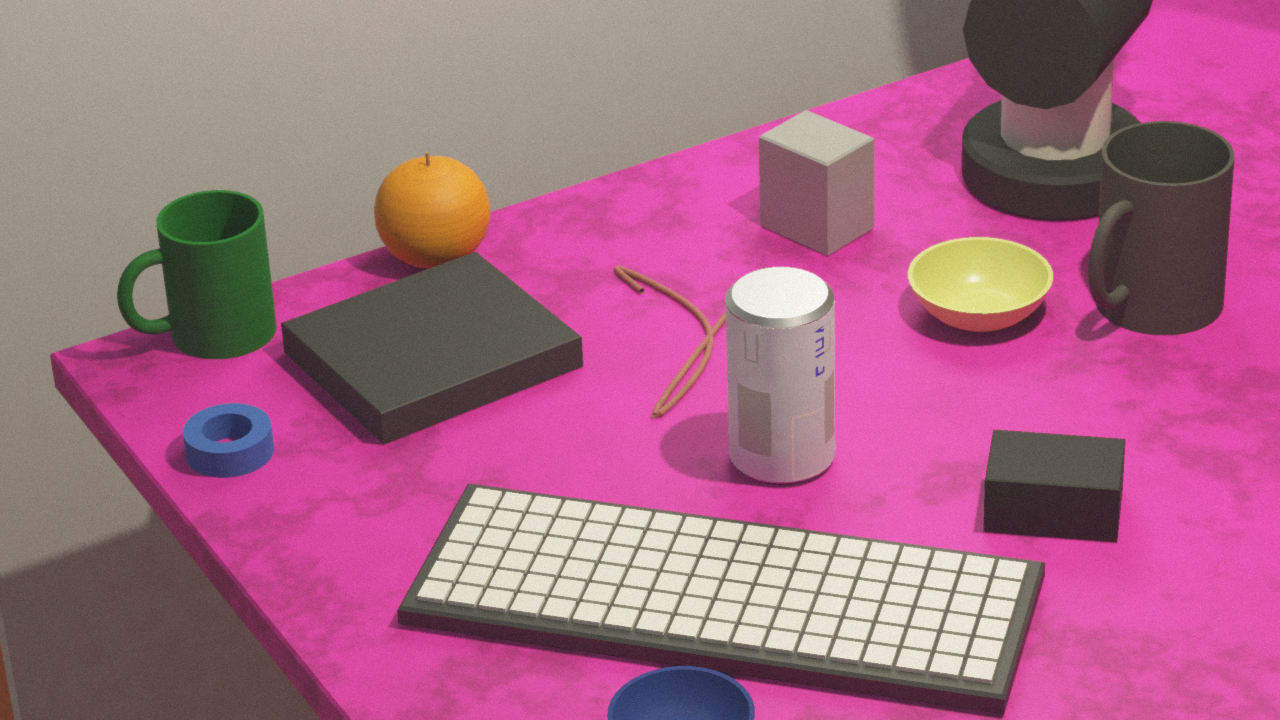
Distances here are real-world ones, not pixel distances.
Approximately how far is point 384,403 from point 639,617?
0.268 metres

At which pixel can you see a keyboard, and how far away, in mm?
[729,596], 1875 mm

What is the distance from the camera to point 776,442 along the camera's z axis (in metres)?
1.973

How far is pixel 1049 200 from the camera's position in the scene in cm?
223.5

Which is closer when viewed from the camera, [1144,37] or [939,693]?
[939,693]

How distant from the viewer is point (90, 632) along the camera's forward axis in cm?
254.0

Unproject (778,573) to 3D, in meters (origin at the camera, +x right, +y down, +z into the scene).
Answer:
(0.081, 0.125, 1.892)

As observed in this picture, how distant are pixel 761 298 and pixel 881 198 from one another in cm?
35.6

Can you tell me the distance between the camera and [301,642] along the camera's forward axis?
6.172ft

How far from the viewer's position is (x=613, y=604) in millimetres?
1877

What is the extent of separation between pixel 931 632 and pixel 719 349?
348 mm

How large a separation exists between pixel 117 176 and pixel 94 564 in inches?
13.11

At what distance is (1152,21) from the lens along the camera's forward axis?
8.174 ft

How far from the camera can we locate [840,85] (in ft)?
8.775

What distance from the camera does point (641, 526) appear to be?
1936mm

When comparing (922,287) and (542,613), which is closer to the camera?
(542,613)

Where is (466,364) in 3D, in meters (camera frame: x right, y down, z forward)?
(-0.111, 0.003, 2.077)

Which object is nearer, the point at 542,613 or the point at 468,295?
the point at 542,613
